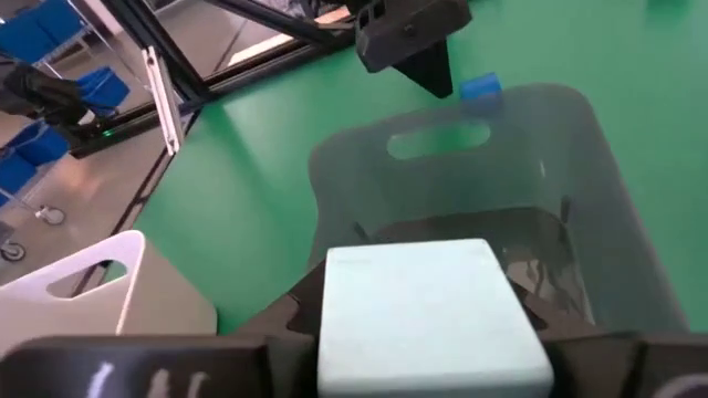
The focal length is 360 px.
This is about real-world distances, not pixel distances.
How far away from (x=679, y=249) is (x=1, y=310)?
39.4 cm

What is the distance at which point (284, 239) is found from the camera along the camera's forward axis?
284 mm

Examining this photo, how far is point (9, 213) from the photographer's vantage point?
2423mm

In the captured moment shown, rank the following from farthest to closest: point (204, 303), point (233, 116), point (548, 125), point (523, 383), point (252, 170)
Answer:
point (233, 116) > point (252, 170) > point (204, 303) > point (548, 125) > point (523, 383)

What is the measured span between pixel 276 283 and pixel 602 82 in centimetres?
28.4

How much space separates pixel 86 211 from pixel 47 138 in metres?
0.647

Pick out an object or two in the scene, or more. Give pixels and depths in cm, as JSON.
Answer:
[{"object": "dark translucent tub", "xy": [465, 189], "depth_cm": 21.1}, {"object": "mint green block", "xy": [426, 315], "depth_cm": 6.1}]

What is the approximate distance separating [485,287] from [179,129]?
0.511m

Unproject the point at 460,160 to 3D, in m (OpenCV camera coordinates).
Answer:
(0.058, -0.022, 0.198)

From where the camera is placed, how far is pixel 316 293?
0.073 meters

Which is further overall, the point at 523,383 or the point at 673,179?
the point at 673,179

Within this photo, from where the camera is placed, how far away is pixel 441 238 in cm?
22.0

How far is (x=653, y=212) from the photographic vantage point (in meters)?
0.188

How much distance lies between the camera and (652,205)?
0.627 ft

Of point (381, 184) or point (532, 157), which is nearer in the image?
point (532, 157)

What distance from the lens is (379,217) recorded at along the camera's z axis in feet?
0.766

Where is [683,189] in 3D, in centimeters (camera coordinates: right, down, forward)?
(17.6, -0.6, 19.0)

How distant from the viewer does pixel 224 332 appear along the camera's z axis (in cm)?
24.4
